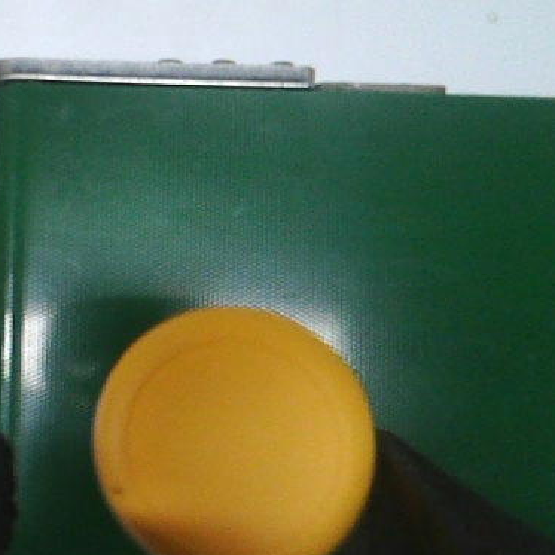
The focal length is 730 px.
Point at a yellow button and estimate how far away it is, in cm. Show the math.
Pixel: (235, 442)
Opposite edges: (94, 447), (374, 447)
Size in pixels = 374 - 94 = 280 px
Actual size ≈ 3.9 cm
Distance from the camera = focal length * actual size / size in pixels = 730 * 3.9 / 280 = 10.2 cm
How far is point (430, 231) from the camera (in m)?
0.176
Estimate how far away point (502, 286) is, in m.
0.176
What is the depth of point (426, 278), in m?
0.176
